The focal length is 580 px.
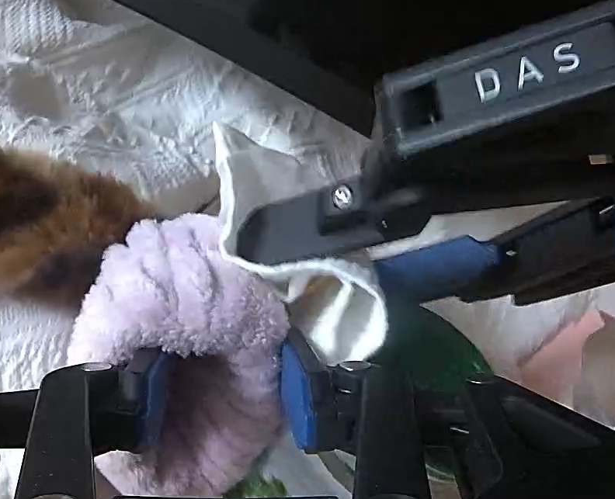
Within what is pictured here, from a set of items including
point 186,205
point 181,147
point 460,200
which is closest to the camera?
point 460,200

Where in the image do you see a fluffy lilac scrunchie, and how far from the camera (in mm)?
[190,310], 122 mm

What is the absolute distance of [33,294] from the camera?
0.148m

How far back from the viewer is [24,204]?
0.140m

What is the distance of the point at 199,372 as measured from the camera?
5.21 inches

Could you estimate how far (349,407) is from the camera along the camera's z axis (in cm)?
10.0

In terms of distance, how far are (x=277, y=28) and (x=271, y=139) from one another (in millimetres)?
76

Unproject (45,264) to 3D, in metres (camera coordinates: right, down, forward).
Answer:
(-0.070, 0.005, 0.143)

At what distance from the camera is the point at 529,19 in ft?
0.819

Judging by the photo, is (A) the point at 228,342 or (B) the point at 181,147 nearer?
(A) the point at 228,342

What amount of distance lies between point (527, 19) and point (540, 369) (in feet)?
0.682

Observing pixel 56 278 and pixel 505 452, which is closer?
pixel 505 452

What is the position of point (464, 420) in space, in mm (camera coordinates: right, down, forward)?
(25, 27, 86)

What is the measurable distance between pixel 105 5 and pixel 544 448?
0.305 meters

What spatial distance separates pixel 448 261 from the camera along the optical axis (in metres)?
0.188

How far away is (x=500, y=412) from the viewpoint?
0.085 meters

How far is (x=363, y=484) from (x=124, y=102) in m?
0.246

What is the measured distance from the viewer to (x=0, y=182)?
5.38 inches
